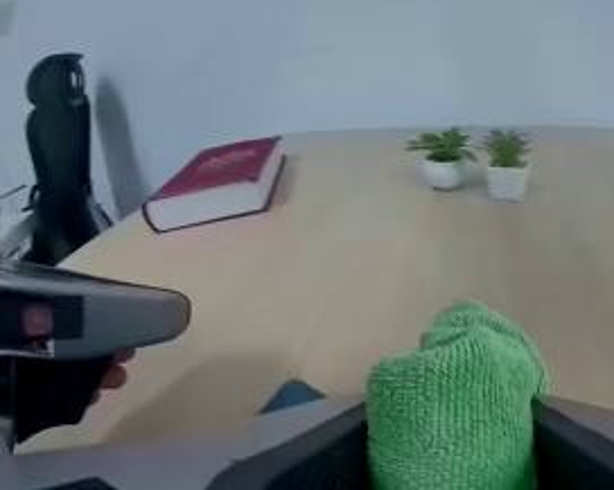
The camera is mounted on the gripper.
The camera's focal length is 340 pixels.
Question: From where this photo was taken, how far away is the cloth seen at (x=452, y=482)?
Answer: The depth is 70 mm.

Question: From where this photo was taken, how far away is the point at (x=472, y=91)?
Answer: The depth is 733 mm.

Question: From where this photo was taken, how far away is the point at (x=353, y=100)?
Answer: The depth is 911 mm.

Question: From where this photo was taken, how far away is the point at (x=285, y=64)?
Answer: The depth is 967 mm.

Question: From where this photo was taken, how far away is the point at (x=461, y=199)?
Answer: The depth is 400 mm.

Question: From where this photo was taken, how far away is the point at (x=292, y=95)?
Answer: The depth is 1002 mm.

